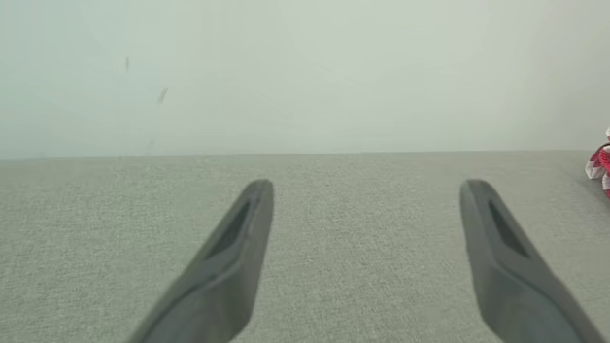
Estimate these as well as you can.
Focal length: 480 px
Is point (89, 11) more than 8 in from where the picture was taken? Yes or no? yes
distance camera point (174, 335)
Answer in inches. approximately 2.7 in
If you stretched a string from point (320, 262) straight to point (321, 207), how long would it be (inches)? approximately 2.6 in
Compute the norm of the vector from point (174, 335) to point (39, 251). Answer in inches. approximately 10.1 in
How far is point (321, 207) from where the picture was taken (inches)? approximately 14.2 in
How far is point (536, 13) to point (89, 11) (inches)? approximately 21.6 in
